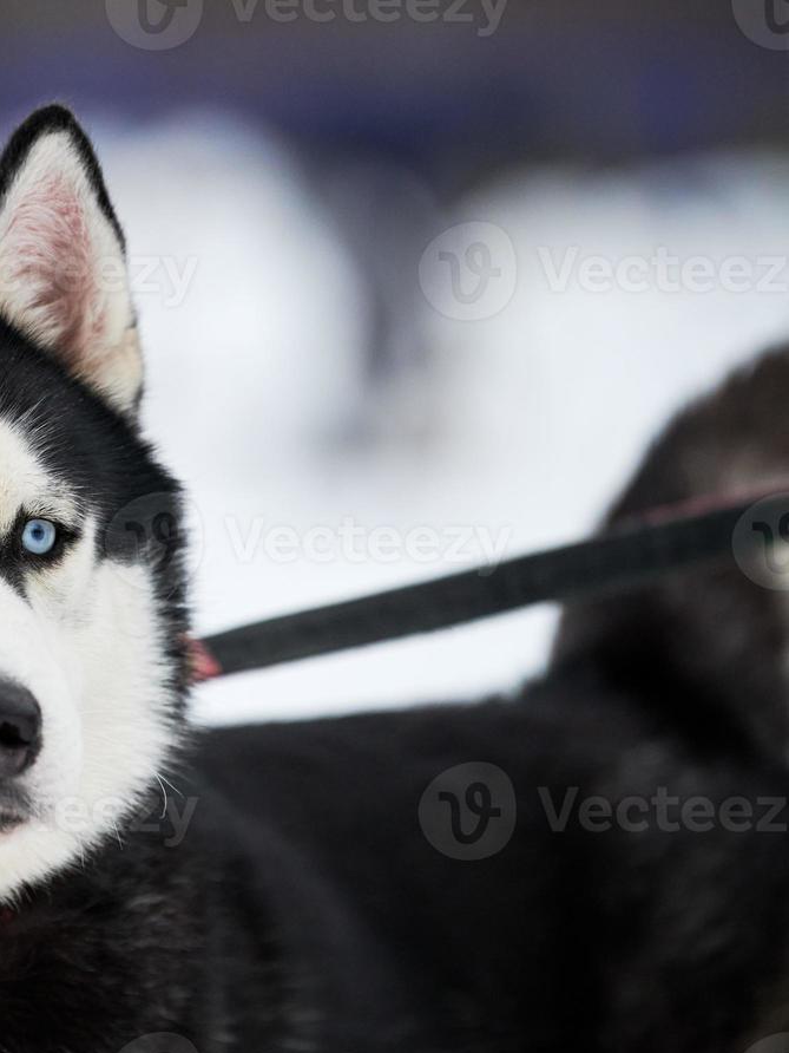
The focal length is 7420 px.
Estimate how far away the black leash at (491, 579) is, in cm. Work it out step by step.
Endpoints: (191, 667), (788, 513)
Physical size ≈ 17.7 cm
Size in pixels = √((788 − 191)² + (667 − 513)²) = 617 px
Depth = focal length × physical size ÷ size in pixels = 7420 × 17.7 ÷ 617 = 212.9 cm
